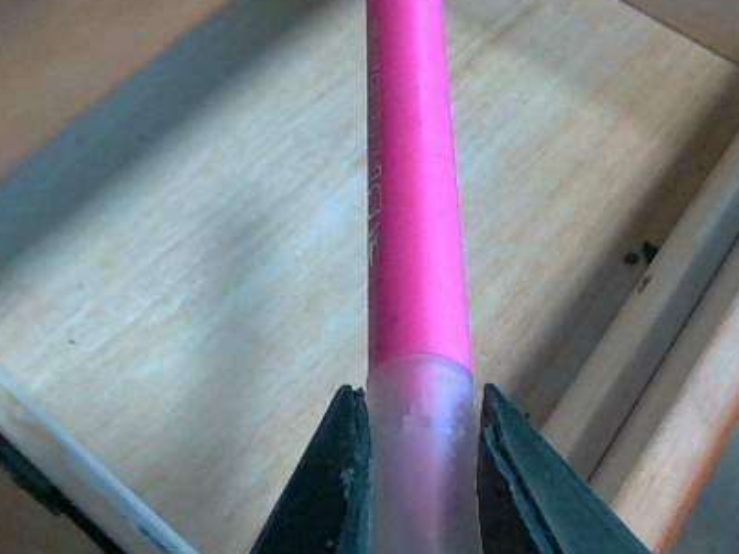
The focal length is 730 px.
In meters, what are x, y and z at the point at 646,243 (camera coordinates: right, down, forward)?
(0.120, -0.015, 0.323)

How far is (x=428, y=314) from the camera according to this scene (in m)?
0.113

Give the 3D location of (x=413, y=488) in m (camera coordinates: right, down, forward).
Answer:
(0.006, 0.028, 0.097)

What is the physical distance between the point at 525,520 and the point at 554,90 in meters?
0.318

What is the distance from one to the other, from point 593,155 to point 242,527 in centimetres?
22.7

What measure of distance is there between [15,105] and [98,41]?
0.025 meters

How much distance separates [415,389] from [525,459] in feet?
0.081

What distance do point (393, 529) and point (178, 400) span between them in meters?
0.193

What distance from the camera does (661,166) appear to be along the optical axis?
347 mm

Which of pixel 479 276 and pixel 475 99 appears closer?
pixel 479 276

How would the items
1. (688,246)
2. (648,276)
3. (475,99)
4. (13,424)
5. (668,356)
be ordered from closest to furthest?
(13,424) < (668,356) < (688,246) < (648,276) < (475,99)

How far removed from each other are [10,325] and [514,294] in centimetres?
20.1

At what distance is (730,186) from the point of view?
0.256 m

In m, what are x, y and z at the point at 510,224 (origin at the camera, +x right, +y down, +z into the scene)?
(0.062, -0.023, 0.324)

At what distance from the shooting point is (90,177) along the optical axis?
1.019ft

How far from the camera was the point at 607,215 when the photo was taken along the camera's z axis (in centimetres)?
33.1

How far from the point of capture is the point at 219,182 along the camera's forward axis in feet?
1.046

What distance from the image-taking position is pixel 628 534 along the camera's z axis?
0.072 meters

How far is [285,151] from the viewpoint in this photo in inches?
13.00

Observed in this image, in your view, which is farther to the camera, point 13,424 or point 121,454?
point 121,454

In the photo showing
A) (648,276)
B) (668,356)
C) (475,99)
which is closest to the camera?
(668,356)

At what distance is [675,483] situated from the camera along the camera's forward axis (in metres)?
0.165

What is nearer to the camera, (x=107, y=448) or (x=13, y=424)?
(x=13, y=424)
